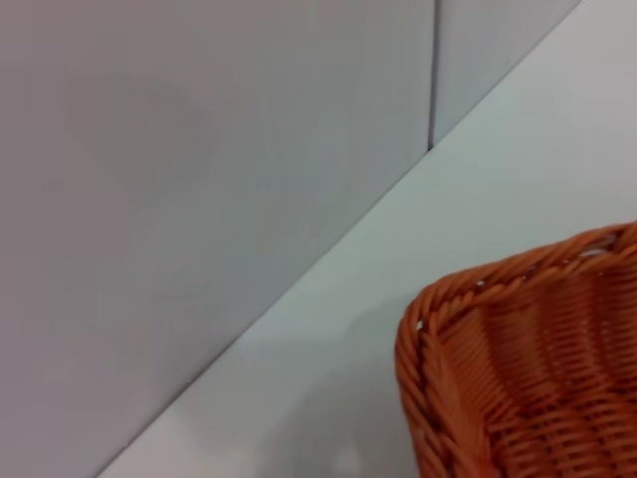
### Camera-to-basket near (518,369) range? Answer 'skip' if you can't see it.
27 cm

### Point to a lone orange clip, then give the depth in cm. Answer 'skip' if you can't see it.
skip

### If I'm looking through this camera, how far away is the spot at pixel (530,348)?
27 cm

